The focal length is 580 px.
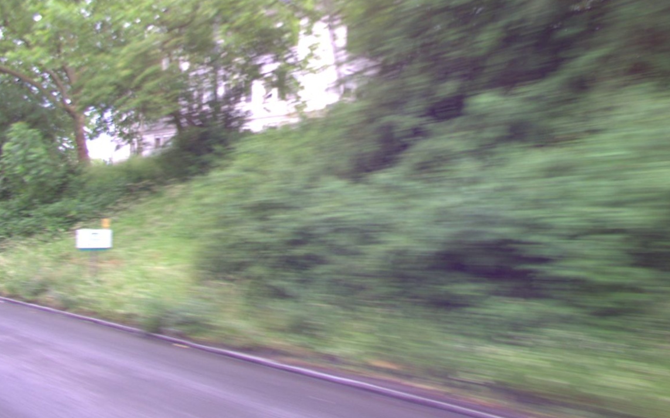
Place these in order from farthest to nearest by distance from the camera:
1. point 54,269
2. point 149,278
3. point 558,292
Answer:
1. point 54,269
2. point 149,278
3. point 558,292

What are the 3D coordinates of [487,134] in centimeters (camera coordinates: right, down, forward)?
(212, -100, 803)

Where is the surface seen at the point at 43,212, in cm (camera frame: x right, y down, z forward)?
(-856, 11, 1749)

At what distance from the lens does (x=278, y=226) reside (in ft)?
27.2

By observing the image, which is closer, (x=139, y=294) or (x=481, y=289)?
(x=481, y=289)

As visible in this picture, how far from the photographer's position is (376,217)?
6877mm

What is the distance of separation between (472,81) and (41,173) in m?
13.8

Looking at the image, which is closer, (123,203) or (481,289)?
(481,289)

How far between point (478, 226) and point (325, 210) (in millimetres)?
2582

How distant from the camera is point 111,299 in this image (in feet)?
33.3

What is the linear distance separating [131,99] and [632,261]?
1393cm

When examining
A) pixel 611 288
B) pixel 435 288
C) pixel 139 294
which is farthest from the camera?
pixel 139 294

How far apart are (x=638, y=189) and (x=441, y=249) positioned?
76.1 inches

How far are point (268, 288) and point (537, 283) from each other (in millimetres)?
3914

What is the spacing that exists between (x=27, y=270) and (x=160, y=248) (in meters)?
3.19

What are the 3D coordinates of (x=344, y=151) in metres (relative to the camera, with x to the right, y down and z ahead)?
(0.18, -1.05, 11.03)

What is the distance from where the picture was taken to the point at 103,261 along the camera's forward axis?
1376 cm

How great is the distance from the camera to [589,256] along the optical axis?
5.32m

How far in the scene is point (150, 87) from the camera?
15.0 metres

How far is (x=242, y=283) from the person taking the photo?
29.0 ft

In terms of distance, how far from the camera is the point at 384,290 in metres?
6.93

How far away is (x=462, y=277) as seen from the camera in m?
6.05

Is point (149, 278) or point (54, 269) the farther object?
point (54, 269)
